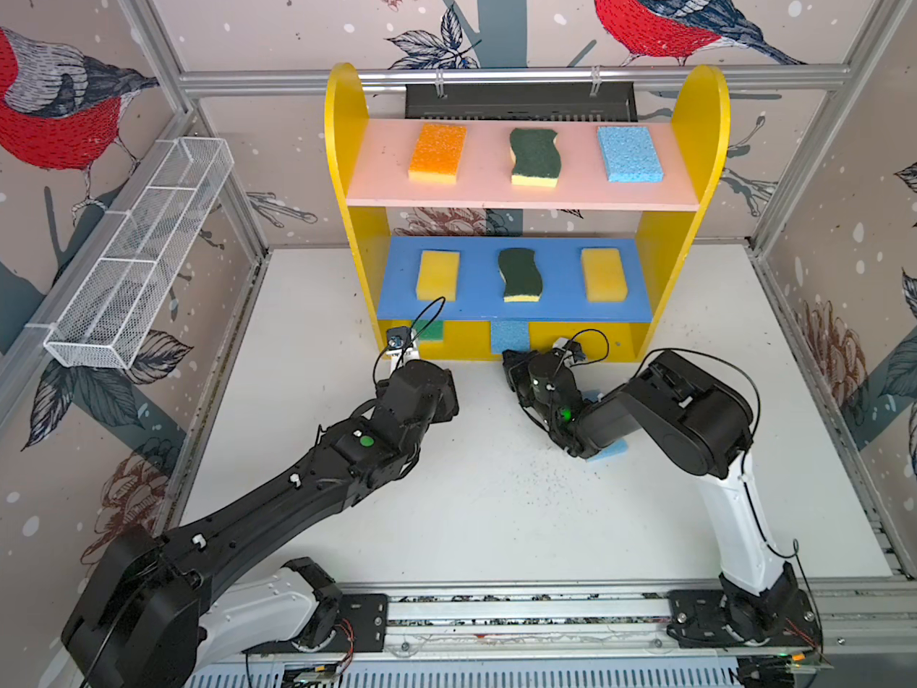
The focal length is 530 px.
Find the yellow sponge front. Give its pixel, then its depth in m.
(606, 278), 0.962 m
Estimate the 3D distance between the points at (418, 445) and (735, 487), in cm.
36.7
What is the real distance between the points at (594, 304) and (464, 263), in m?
0.25
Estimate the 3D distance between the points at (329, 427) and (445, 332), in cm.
45.3
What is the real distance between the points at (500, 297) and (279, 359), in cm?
46.5
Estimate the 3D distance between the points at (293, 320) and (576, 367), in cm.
59.3
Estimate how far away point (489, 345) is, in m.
1.03
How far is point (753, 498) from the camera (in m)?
0.61
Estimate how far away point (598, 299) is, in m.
0.94
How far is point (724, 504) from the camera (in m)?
0.59
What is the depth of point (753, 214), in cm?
122.0
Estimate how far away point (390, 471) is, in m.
0.60
